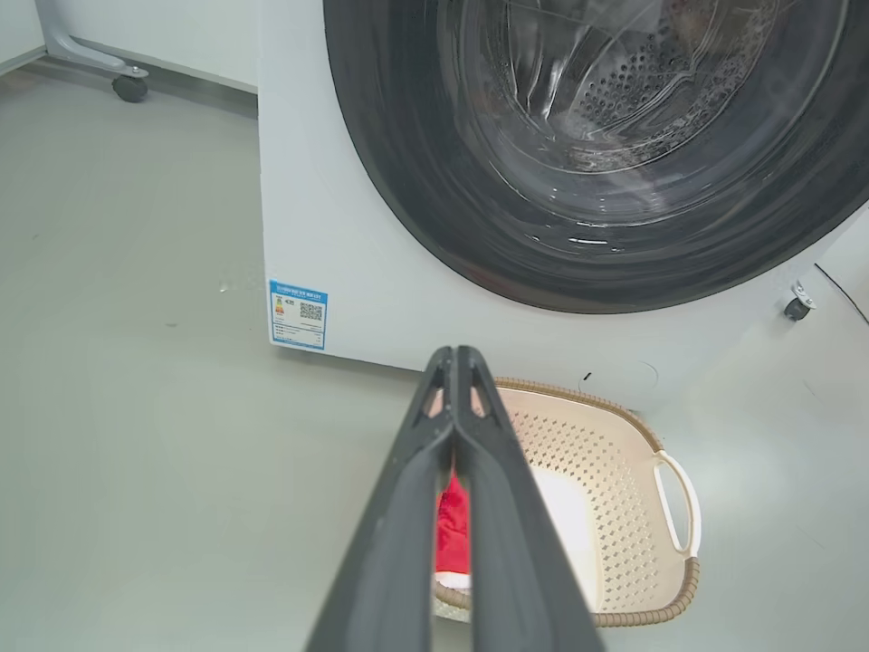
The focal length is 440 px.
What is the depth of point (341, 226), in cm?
46.3
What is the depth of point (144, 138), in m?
0.879
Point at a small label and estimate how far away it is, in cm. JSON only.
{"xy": [295, 302], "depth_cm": 54.3}
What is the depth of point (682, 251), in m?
0.450
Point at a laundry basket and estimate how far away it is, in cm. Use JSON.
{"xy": [589, 445], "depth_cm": 56.3}
